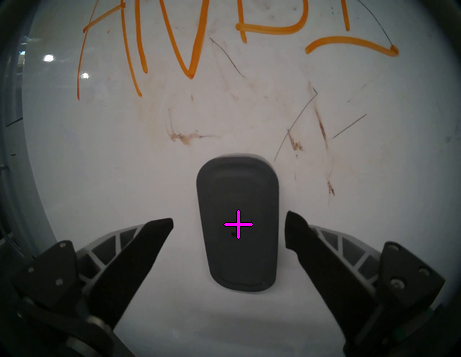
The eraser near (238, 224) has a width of 5.9 cm.
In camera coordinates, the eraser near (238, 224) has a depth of 12.9 cm.
